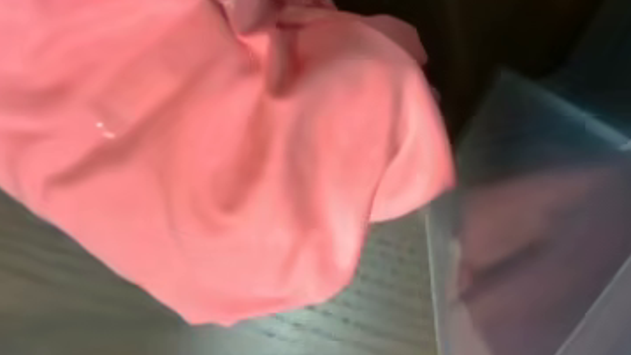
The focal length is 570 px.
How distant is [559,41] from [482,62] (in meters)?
0.027

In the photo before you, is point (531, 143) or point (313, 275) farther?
point (531, 143)

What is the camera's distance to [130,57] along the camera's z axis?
0.150 m

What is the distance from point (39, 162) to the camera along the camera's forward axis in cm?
16.7

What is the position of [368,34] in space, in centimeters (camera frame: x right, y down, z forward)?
(1.4, -3.6, 14.6)

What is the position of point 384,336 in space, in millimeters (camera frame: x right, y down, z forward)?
(30, 68, 240)

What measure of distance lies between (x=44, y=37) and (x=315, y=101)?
0.068 m

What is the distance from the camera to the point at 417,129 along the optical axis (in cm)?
15.7

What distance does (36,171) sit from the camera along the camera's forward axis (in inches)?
6.65

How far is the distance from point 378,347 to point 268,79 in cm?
14.3

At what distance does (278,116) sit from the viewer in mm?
143

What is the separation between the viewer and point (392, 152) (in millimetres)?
158

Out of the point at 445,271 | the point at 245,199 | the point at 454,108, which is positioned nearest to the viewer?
the point at 245,199

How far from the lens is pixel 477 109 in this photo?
19.7 cm

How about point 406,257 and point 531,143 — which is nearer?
point 531,143

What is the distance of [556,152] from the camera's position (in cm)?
19.7

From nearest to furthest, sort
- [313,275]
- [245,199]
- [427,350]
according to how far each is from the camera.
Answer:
[245,199]
[313,275]
[427,350]

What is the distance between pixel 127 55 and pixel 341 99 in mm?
55

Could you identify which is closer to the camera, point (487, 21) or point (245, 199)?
point (245, 199)

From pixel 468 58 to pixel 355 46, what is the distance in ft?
0.202

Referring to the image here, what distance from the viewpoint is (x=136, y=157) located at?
0.159 meters

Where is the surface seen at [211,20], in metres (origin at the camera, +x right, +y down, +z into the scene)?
(-0.025, -0.039, 0.147)

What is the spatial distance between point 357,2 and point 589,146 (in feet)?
0.314
